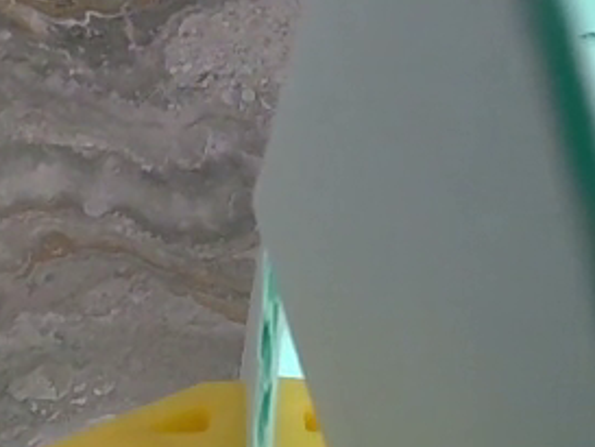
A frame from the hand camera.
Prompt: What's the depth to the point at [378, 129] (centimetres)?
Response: 4.9

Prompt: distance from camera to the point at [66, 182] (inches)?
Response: 8.6

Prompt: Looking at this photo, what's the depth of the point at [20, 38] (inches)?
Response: 9.2

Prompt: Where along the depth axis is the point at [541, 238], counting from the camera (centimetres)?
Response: 3.9

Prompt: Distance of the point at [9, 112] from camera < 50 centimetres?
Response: yes

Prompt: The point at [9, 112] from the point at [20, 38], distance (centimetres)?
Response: 2.4

